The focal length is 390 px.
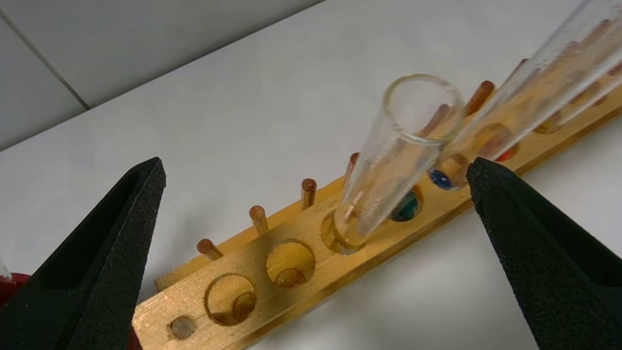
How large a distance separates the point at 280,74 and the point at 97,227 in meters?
0.254

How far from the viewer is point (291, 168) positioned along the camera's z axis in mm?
287

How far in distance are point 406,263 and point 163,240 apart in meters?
0.166

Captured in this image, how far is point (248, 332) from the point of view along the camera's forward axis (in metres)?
0.161

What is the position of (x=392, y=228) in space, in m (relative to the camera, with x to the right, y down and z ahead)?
(0.037, 0.025, 0.182)

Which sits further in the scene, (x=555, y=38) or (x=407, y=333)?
(x=407, y=333)

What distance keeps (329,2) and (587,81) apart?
0.273 meters

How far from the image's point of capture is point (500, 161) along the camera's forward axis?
0.199 m

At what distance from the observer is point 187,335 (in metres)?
0.159

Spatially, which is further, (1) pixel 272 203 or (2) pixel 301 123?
(2) pixel 301 123

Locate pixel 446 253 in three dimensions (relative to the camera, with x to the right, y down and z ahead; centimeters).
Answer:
(9.0, 5.3, 26.7)

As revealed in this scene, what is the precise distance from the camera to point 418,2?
0.357m

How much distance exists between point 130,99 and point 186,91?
0.046 m

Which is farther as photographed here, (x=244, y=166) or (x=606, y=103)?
(x=244, y=166)

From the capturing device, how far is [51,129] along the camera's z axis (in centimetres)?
29.7

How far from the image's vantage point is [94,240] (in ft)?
0.275

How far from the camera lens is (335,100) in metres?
0.312
